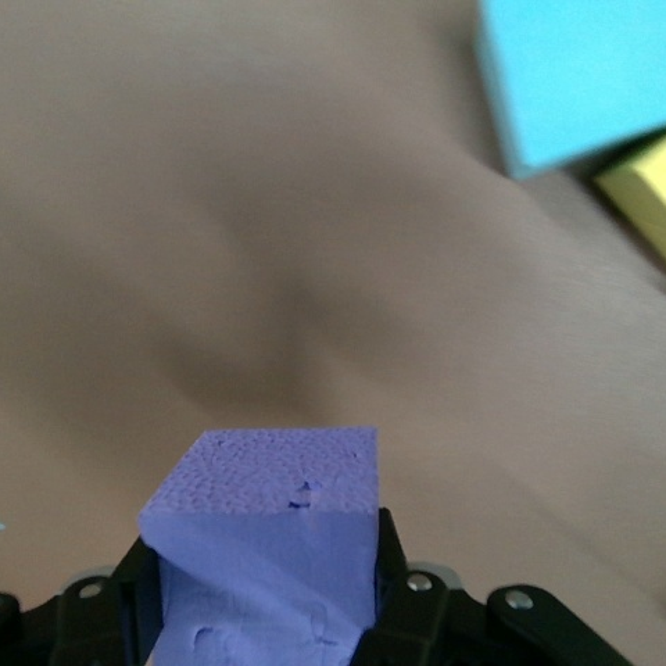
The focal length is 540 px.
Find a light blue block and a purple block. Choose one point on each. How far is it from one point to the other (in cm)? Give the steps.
Light blue block: pixel (584, 75), depth ≈ 18.1 cm
Purple block: pixel (260, 523), depth ≈ 12.6 cm
Difference in the image plane ≈ 16.9 cm
Depth difference = 18.1 − 12.6 = 5.5 cm
Straight-line distance = √(difference in the image plane² + depth difference²) = √(16.9² + 5.5²) = 17.8 cm
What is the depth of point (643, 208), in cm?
20.9
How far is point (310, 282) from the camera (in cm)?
28.1
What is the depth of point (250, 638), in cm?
13.0
